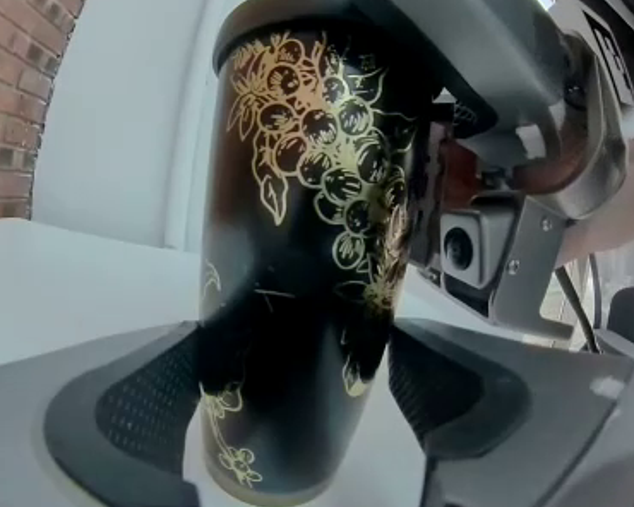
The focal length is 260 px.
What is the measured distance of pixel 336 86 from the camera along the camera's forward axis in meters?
0.068

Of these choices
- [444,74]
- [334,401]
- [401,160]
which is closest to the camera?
[444,74]

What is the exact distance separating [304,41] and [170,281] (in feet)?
1.405

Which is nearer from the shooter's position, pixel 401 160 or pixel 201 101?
pixel 401 160

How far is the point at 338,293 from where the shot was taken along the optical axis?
8.7cm

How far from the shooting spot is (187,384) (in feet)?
0.330

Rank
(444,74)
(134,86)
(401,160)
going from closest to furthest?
(444,74) < (401,160) < (134,86)

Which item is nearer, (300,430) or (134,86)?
(300,430)

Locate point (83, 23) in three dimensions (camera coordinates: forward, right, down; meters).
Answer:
(0.322, -0.583, -0.547)

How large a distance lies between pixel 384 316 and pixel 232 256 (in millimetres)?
62

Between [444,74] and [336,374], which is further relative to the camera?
[336,374]

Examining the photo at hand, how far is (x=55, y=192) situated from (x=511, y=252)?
2.482 ft

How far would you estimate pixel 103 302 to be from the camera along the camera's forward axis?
290 mm

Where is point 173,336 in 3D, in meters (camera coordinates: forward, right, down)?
(0.092, -0.054, 0.034)

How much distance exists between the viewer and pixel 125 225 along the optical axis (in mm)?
460

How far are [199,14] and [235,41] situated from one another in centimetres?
59.8

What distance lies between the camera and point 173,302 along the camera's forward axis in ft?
1.205

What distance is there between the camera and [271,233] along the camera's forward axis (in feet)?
0.264

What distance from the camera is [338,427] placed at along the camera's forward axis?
111mm

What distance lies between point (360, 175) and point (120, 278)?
41.0 centimetres

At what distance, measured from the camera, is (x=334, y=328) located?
0.298 ft

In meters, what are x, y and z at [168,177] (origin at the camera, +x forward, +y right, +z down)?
(0.456, -0.301, -0.147)

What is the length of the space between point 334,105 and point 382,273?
0.194ft
